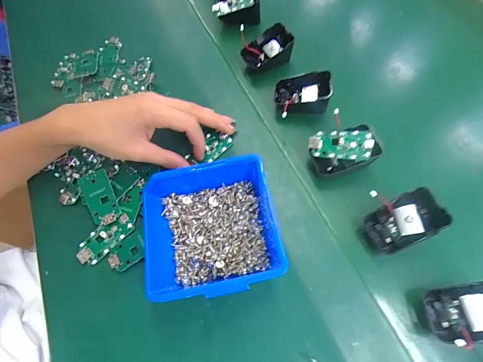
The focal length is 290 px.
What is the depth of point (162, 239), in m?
0.236
